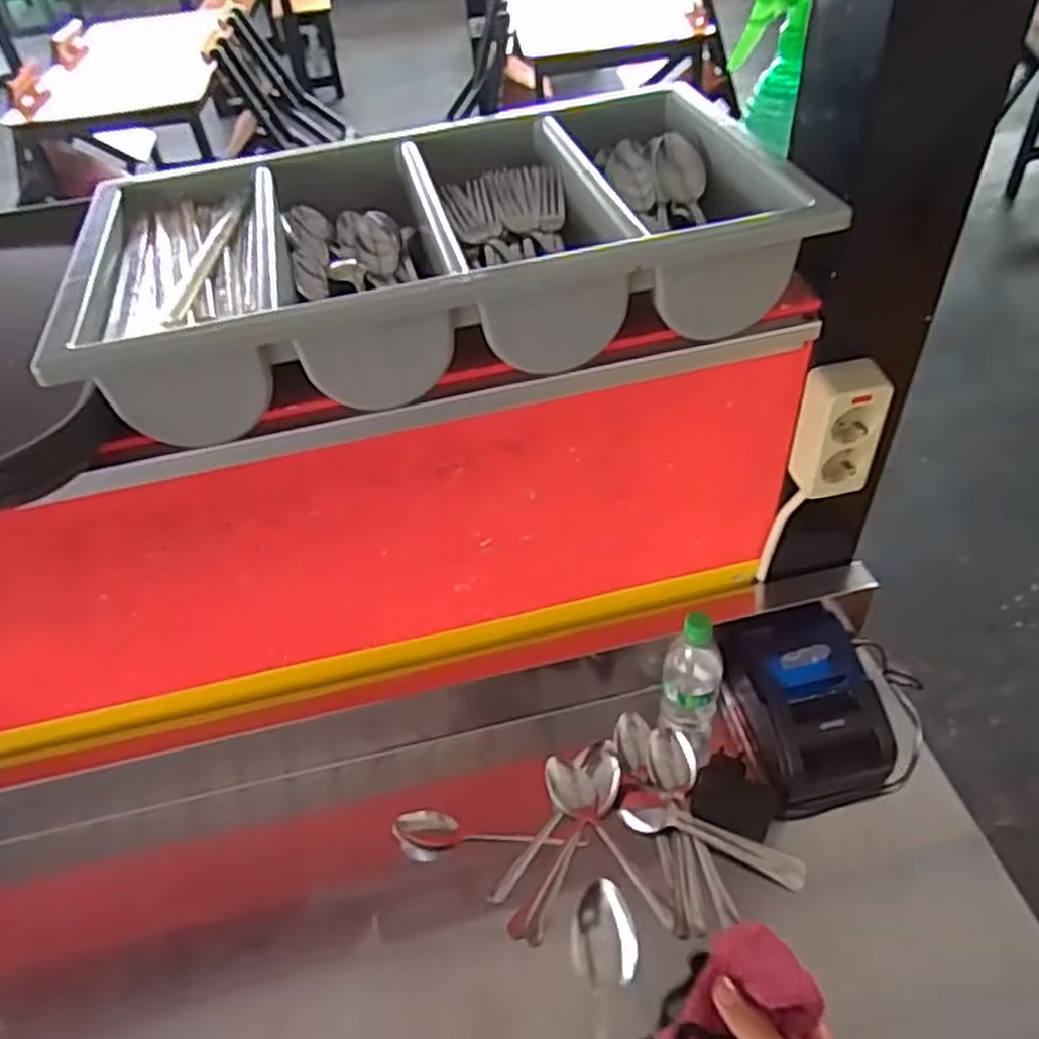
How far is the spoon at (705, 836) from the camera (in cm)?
73.5
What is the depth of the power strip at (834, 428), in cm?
65.9
